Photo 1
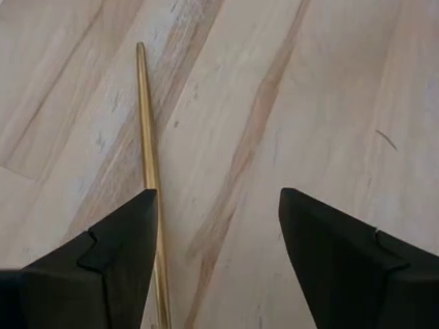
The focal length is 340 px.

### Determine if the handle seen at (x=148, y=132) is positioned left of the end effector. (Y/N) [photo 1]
Y

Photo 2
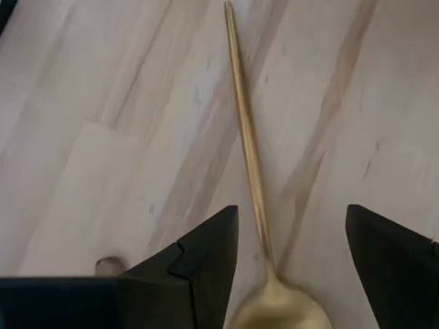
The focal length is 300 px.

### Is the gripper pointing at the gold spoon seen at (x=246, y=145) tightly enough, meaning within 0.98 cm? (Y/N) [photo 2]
N

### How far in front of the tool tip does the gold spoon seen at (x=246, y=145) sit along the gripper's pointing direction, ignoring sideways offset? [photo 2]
roughly 5.6 cm

